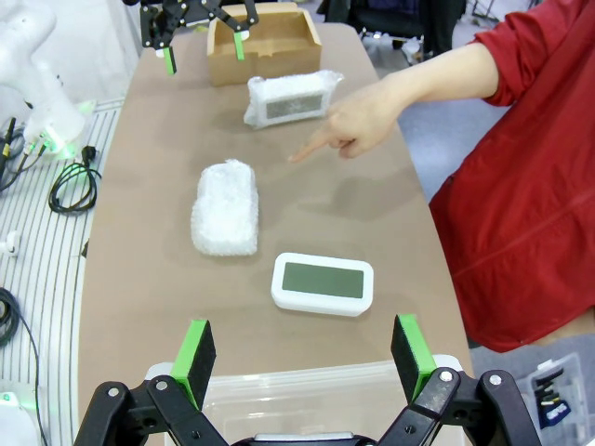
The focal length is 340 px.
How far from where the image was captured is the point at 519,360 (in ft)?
4.244

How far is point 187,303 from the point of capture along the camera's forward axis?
47.3cm

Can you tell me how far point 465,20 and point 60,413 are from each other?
4.162 metres

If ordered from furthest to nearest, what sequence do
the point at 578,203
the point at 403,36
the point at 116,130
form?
the point at 403,36
the point at 116,130
the point at 578,203

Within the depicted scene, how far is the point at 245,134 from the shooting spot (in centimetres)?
63.1

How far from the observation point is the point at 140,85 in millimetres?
708

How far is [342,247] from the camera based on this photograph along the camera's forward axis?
0.525 metres

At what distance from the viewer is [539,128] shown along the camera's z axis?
1.312 feet

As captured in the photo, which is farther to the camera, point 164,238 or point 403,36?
point 403,36

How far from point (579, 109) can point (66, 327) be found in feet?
3.178

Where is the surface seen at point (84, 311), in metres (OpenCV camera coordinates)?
(-0.341, 0.129, 0.455)

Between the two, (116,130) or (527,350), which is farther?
(527,350)

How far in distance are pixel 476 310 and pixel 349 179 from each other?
0.354 metres

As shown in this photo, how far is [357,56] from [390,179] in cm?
40.0

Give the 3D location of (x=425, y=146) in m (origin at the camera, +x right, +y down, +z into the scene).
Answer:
(0.744, -0.493, 1.854)

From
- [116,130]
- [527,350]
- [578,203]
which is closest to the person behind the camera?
[578,203]

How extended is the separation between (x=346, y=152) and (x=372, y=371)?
286 mm

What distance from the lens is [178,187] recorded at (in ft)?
1.867

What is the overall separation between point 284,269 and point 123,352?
27.1cm

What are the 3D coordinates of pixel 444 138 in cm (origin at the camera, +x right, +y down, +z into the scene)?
(89.8, -56.1, 189.6)

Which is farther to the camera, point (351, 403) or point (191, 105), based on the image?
point (191, 105)

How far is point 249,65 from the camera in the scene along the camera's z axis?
0.665 meters

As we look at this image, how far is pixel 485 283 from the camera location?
0.535 m
